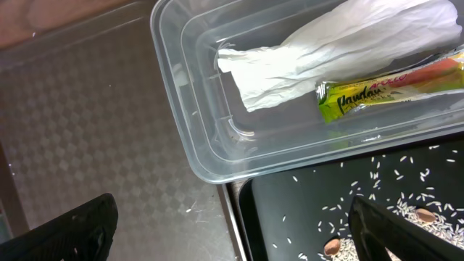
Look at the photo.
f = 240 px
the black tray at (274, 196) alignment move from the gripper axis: right 49 millimetres; down 106 millimetres
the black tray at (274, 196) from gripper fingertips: 179 millimetres
